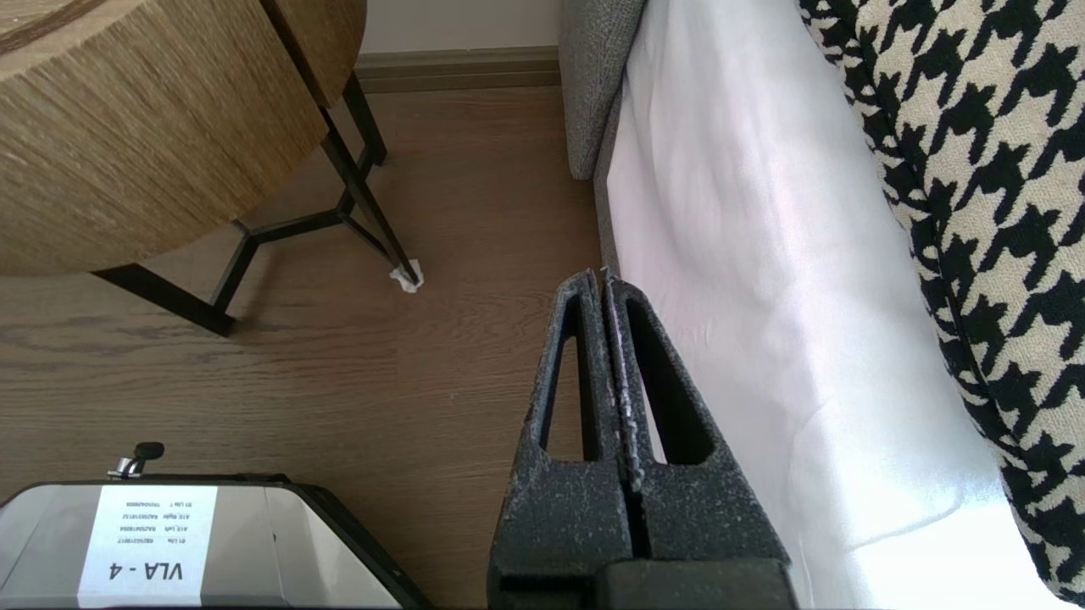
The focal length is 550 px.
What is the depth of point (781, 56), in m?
0.245
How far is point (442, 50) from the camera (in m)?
0.882
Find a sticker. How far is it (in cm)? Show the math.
Location: (145, 562)
Opposite edges: (88, 545), (207, 547)
Span in pixels = √((207 − 88)² + (547 − 545)²) = 119 px
Real span ≈ 10.4 cm
Depth = focal length × real span / span in pixels = 550 × 10.4 / 119 = 48.1 cm
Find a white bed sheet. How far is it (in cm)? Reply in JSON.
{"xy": [759, 235], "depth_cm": 23.7}
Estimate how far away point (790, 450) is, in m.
0.220
